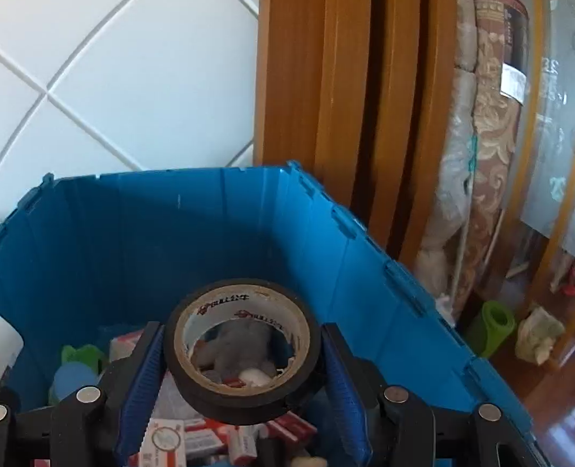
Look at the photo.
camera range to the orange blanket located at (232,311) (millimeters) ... Orange blanket not visible
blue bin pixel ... (152,229)
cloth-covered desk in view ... No
